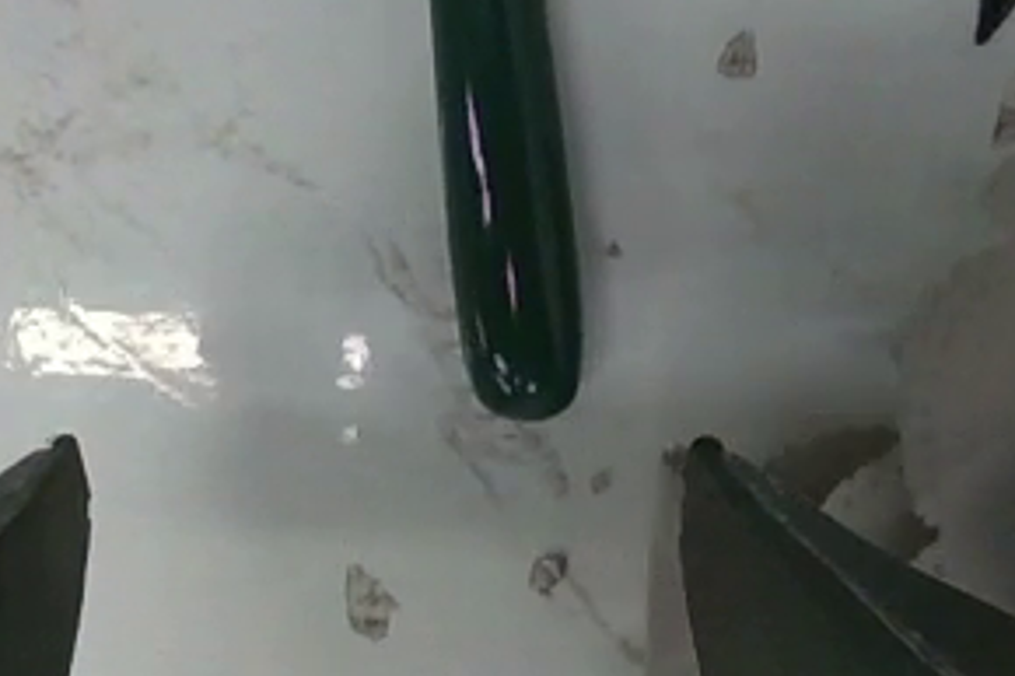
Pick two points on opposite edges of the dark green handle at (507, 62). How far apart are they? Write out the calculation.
Real size ≈ 1.3 cm
Edges: (437, 69), (552, 59)
Size in pixels = sqrt((552 - 437)^2 + (69 - 59)^2) = 115 px
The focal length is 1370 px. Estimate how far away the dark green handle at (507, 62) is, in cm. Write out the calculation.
Depth = focal length * real size / size in pixels = 1370 * 1.3 / 115 = 15.5 cm
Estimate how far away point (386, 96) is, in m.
0.168
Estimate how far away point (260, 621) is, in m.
0.189
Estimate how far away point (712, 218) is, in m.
0.166
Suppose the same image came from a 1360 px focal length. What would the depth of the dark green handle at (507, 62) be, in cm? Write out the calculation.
Depth = focal length * real size / size in pixels = 1360 * 1.3 / 115 = 15.4 cm
